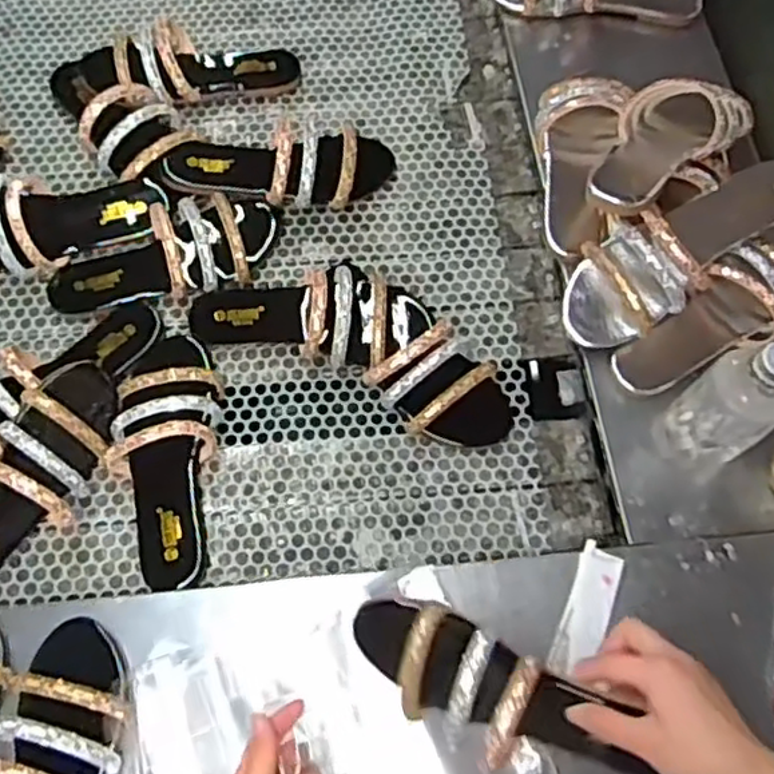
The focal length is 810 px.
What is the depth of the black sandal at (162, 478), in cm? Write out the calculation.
Opposite edges: (176, 333), (149, 590)
Physical size ≈ 24.0 cm
Apparent size = sqrt((176 - 149)^2 + (590 - 333)^2) = 258 px
Depth = focal length * physical size / apparent size = 810 * 24.0 / 258 = 75.3 cm
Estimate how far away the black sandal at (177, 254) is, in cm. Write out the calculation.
Opposite edges: (48, 280), (280, 226)
Physical size ≈ 24.3 cm
Apparent size = sqrt((280 - 48)^2 + (280 - 226)^2) = 238 px
Depth = focal length * physical size / apparent size = 810 * 24.3 / 238 = 82.7 cm
